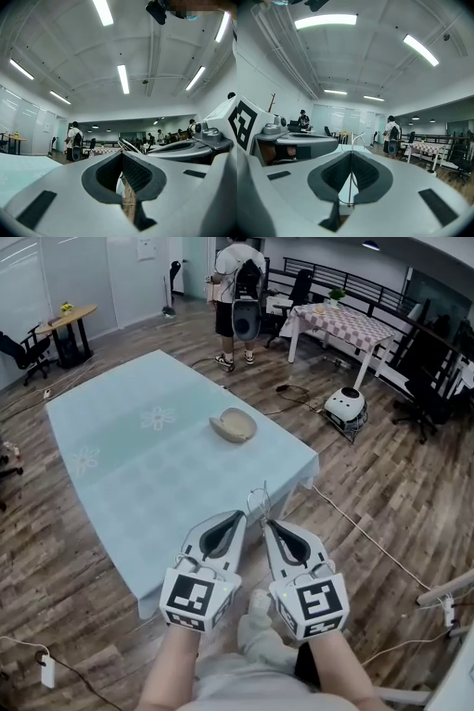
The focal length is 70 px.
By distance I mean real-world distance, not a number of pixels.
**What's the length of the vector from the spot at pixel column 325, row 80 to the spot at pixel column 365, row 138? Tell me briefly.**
About 14.0 ft, straight-line.

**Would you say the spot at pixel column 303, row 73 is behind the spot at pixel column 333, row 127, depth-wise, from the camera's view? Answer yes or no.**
No.

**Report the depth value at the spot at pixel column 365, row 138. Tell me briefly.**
Close to 14.4 ft.

